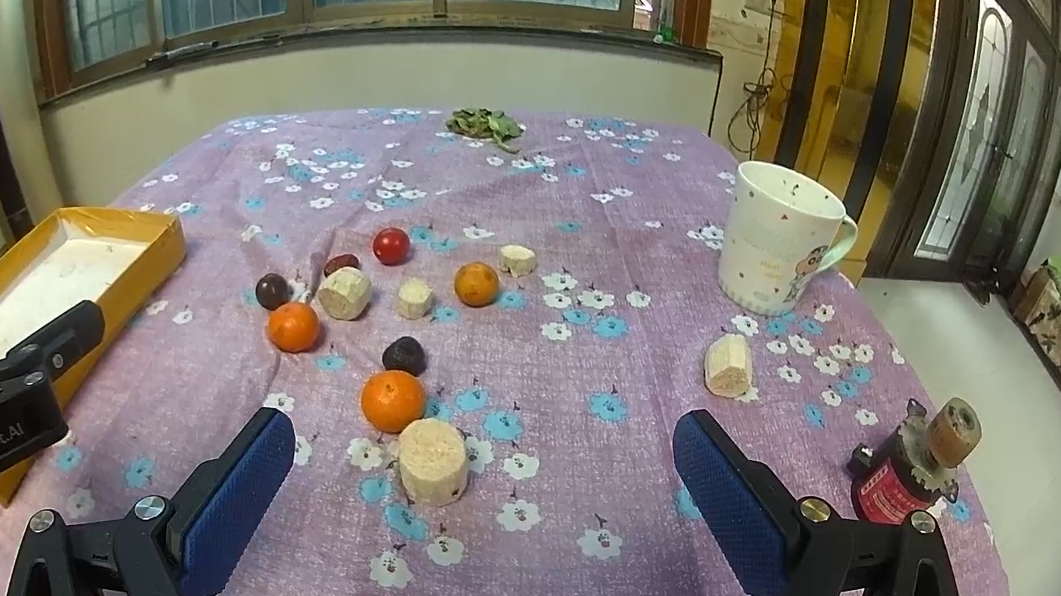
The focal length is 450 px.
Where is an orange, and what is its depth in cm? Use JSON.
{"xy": [393, 398], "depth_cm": 22.8}
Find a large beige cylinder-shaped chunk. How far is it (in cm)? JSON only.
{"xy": [343, 292], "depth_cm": 29.7}
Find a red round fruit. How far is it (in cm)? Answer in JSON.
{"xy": [393, 242], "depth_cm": 35.7}
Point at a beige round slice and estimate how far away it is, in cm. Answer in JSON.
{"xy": [433, 455], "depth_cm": 20.0}
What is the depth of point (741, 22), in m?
1.11
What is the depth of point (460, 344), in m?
0.30
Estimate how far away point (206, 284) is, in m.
0.34
